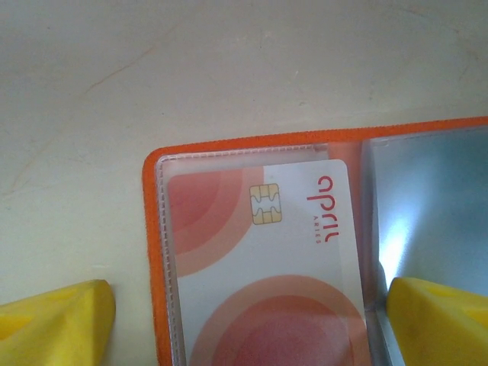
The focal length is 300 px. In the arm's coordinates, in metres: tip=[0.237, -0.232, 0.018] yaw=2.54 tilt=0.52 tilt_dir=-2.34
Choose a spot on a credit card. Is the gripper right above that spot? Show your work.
Credit card: pixel (259, 244)
Going straight down, the gripper lands at: (249, 293)
Gap right in the picture: about 0.003 m
Gap up in the picture: about 0.015 m
Picture right, in the arm's axes = (cos(yaw), sin(yaw)) = (cos(2.54), sin(2.54)) = (-0.824, 0.566)
Picture up, in the arm's axes = (-sin(yaw), cos(yaw)) = (-0.566, -0.824)
Move = gap right * picture right + gap up * picture up = 0.003 * (-0.824, 0.566) + 0.015 * (-0.566, -0.824) = (-0.011, -0.011) m
Goal = tip + move = (0.237, -0.232) + (-0.011, -0.011) = (0.226, -0.243) m
Distance to move = sqrt((-0.011)^2 + (-0.011)^2) = 0.016 m
Lined up (within 0.02 m)? 0.016 < 0.02, so yes
